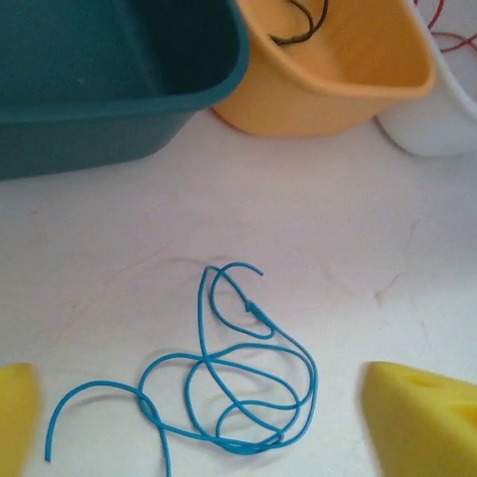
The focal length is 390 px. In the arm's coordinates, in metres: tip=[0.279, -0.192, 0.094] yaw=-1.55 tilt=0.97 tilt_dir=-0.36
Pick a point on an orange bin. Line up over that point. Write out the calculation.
Orange bin: at (321, 99)
Spot straight below the gripper: (106, 396)
Error right in the image ≈ 0.084 m
Error up in the image ≈ 0.139 m
Image right, in the arm's axes = (cos(yaw), sin(yaw)) = (cos(-1.55), sin(-1.55)) = (0.021, -1.000)
Image up, in the arm's axes = (-sin(yaw), cos(yaw)) = (1.000, 0.021)
Move = error right × image right + error up × image up = 0.084 × (0.021, -1.000) + 0.139 × (1.000, 0.021) = (0.141, -0.081) m
Goal = tip + move = (0.279, -0.192) + (0.141, -0.081) = (0.420, -0.273) m
Length of the move = √(0.141² + (-0.081)²) = 0.163 m
Lined up before the move (within 0.02 m)? 0.163 ≥ 0.02, so no
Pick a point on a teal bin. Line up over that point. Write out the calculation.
Teal bin: at (53, 139)
Spot straight below the gripper: (106, 396)
Error right in the image ≈ -0.038 m
Error up in the image ≈ 0.081 m
Image right, in the arm's axes = (cos(yaw), sin(yaw)) = (cos(-1.55), sin(-1.55)) = (0.021, -1.000)
Image up, in the arm's axes = (-sin(yaw), cos(yaw)) = (1.000, 0.021)
Move = error right × image right + error up × image up = -0.038 × (0.021, -1.000) + 0.081 × (1.000, 0.021) = (0.080, 0.040) m
Goal = tip + move = (0.279, -0.192) + (0.080, 0.040) = (0.359, -0.152) m
Length of the move = √(0.080² + 0.040²) = 0.089 m
Lined up before the move (within 0.02 m)? 0.089 ≥ 0.02, so no
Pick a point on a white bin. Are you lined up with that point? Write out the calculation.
White bin: at (440, 129)
Spot straight below the gripper: (106, 396)
Error right in the image ≈ 0.221 m
Error up in the image ≈ 0.180 m
Image right, in the arm's axes = (cos(yaw), sin(yaw)) = (cos(-1.55), sin(-1.55)) = (0.021, -1.000)
Image up, in the arm's axes = (-sin(yaw), cos(yaw)) = (1.000, 0.021)
Move = error right × image right + error up × image up = 0.221 × (0.021, -1.000) + 0.180 × (1.000, 0.021) = (0.185, -0.217) m
Goal = tip + move = (0.279, -0.192) + (0.185, -0.217) = (0.464, -0.409) m
Length of the move = √(0.185² + (-0.217)²) = 0.285 m
Lined up (within 0.02 m)? 0.285 ≥ 0.02, so no
